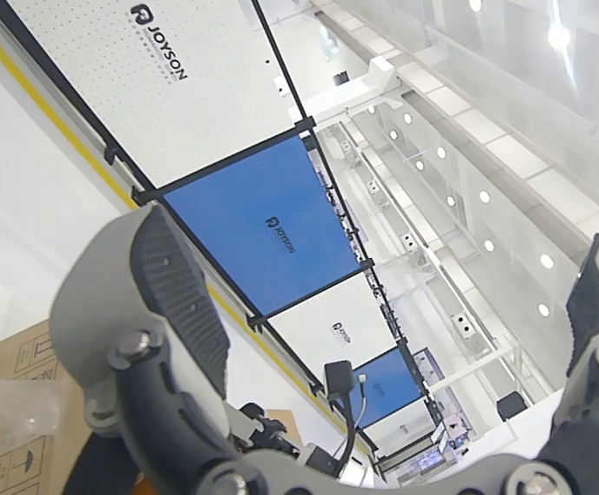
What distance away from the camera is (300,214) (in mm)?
3225

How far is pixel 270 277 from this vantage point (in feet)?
11.900

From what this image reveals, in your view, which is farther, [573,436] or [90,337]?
[90,337]

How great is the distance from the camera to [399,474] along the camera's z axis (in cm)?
634.8

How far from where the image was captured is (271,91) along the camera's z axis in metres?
2.480

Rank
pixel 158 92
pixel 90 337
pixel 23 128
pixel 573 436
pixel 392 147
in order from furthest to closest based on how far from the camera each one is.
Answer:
pixel 392 147 > pixel 158 92 > pixel 23 128 > pixel 90 337 > pixel 573 436

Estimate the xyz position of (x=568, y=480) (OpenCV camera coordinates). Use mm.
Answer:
(40, 36, 57)

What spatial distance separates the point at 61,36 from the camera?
205.1 cm

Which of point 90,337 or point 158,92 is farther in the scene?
point 158,92

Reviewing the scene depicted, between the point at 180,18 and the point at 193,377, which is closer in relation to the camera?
the point at 193,377

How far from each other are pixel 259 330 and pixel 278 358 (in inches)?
15.30

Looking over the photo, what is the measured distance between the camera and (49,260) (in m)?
1.799

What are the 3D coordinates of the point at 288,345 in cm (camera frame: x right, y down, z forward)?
(-9.9, 97.4, 430.0)

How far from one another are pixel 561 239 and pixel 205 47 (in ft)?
18.465

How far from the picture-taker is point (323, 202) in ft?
10.475

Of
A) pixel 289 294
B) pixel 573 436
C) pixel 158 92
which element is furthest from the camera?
pixel 289 294

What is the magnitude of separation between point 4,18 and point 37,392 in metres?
2.216

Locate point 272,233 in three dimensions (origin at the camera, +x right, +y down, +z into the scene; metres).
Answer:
(-0.197, -0.111, 3.284)

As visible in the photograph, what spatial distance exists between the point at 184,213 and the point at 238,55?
1.152 meters

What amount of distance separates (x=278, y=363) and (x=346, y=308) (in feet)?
2.705

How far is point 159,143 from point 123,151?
20.1 cm

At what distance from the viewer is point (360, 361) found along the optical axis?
477.6 centimetres

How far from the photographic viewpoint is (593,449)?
0.195 ft
